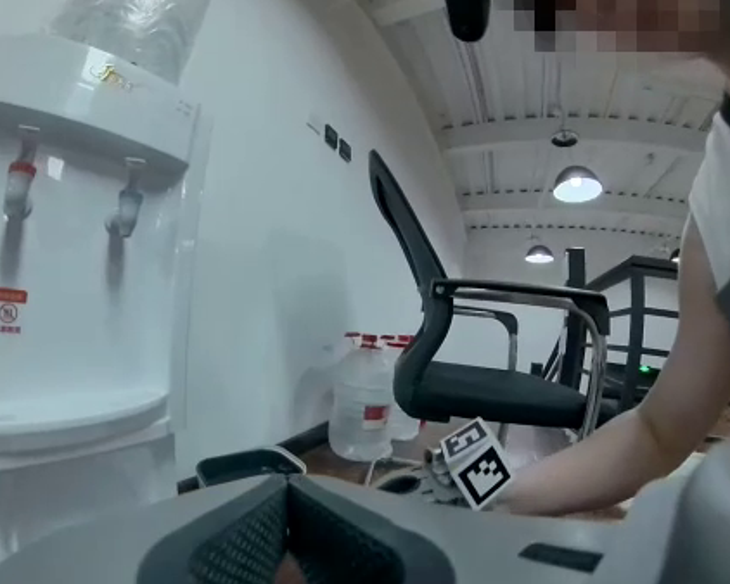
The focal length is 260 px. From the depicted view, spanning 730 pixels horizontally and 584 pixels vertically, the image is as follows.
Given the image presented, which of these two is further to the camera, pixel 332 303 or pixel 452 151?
pixel 452 151

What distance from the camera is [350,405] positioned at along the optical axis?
0.991 meters

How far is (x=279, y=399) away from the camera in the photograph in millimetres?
816

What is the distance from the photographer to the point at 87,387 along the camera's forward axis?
160 millimetres

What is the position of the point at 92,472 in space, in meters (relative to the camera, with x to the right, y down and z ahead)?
(-0.312, 0.209, 0.148)

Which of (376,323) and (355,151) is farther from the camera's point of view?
(376,323)

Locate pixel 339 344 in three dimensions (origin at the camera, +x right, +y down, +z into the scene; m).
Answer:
(-0.110, 0.240, 1.179)

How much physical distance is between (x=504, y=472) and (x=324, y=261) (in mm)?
945

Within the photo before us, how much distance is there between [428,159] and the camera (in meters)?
2.831

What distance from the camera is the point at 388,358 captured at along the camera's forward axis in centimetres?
111.6

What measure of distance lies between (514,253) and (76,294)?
215.35 inches

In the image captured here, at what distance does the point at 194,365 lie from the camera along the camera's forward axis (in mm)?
533

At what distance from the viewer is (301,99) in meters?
0.968

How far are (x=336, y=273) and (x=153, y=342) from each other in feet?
3.080

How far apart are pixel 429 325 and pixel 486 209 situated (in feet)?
15.298

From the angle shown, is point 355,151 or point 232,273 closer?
point 232,273

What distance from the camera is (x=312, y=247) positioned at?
1003mm

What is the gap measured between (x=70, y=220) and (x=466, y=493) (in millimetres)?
514

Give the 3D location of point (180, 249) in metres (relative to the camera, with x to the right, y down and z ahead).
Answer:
(-0.214, -0.060, 0.262)

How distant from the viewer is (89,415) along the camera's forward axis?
0.127 meters

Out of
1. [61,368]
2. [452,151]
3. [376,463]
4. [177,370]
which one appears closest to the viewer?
[61,368]

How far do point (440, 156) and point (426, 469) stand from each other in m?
3.904

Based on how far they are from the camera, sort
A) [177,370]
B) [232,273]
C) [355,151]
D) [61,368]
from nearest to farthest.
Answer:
[61,368], [177,370], [232,273], [355,151]
